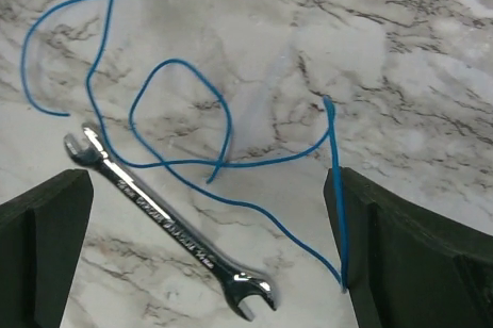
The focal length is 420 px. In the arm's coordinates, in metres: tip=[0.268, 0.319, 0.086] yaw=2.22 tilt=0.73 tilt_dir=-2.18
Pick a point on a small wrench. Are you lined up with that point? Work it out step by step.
Small wrench: pixel (239, 282)
Going straight down, the gripper lands at: (248, 136)
Gap right in the image: about -0.006 m
Gap up in the image: about -0.082 m
Image right, in the arm's axes = (cos(yaw), sin(yaw)) = (cos(2.22), sin(2.22)) = (-0.605, 0.797)
Image up, in the arm's axes = (-sin(yaw), cos(yaw)) = (-0.797, -0.605)
Move = gap right * image right + gap up * image up = -0.006 * (-0.605, 0.797) + (-0.082) * (-0.797, -0.605) = (0.069, 0.045) m
New position = tip + move = (0.268, 0.319) + (0.069, 0.045) = (0.337, 0.364) m
Distance to move = sqrt(0.069^2 + 0.045^2) = 0.082 m
Lined up (within 0.02 m)? 0.082 >= 0.02, so no
